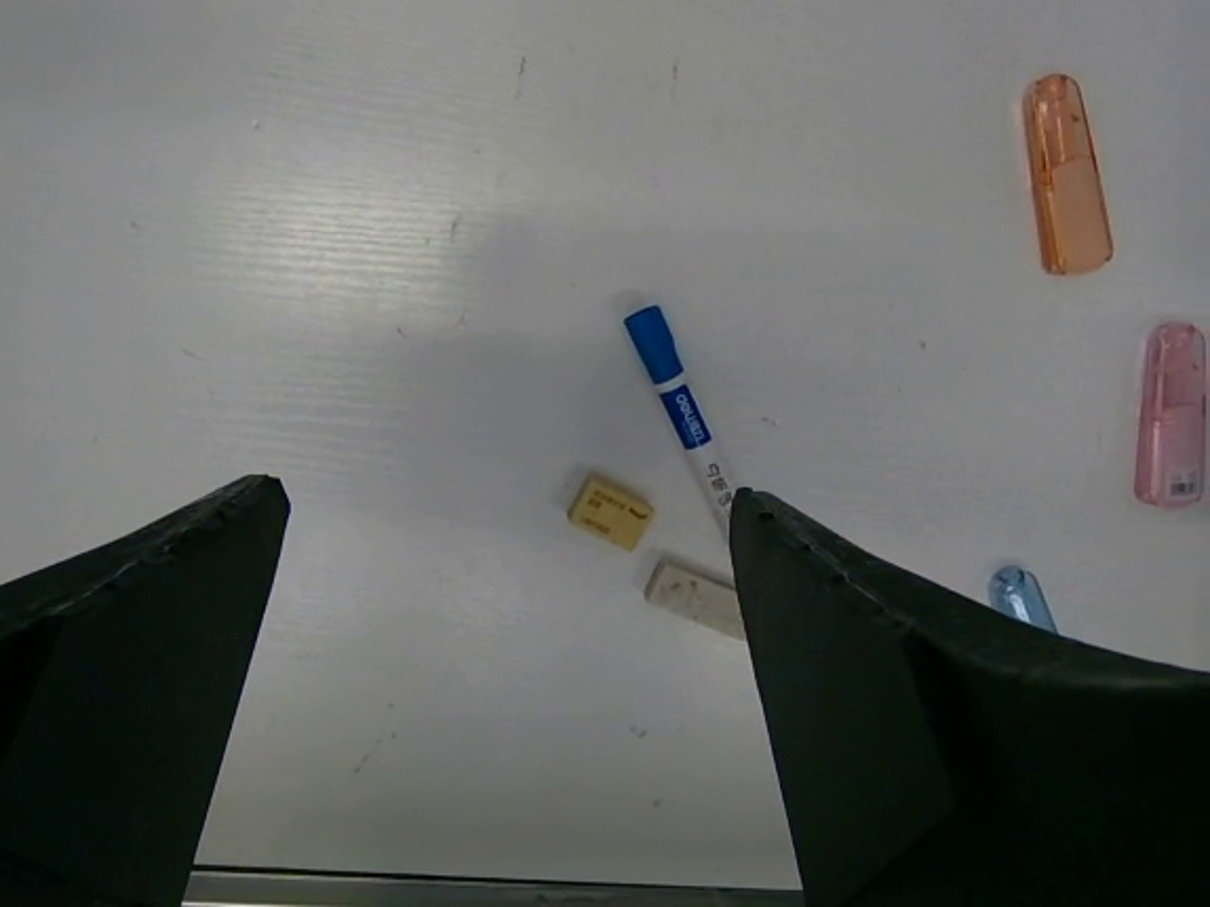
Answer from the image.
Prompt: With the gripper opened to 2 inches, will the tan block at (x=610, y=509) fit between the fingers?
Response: yes

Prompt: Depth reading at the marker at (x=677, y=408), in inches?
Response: Depth: 14 inches.

